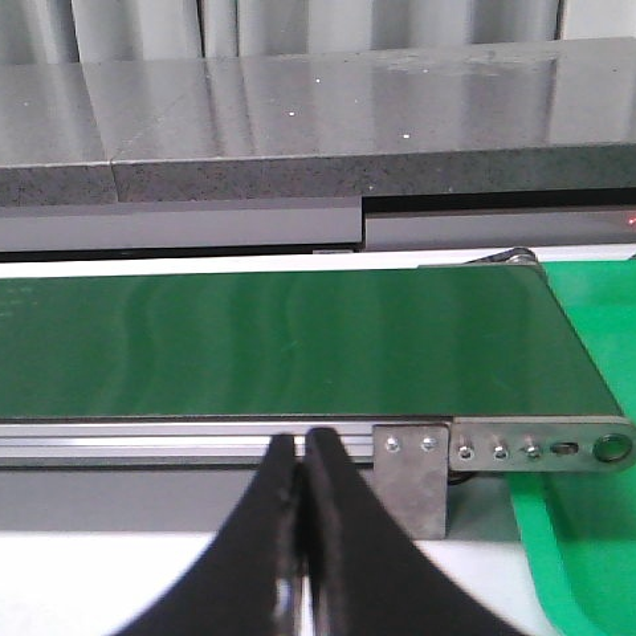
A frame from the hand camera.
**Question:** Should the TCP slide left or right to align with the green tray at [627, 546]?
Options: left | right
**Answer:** right

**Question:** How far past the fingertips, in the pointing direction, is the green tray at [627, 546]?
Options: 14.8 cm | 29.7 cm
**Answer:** 14.8 cm

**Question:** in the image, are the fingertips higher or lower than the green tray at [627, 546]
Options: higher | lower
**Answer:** higher

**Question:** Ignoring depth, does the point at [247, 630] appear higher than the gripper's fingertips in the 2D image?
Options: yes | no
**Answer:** no

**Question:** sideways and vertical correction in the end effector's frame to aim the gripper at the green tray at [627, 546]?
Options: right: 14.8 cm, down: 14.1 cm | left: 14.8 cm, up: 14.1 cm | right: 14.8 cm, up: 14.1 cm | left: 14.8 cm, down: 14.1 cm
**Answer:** right: 14.8 cm, down: 14.1 cm

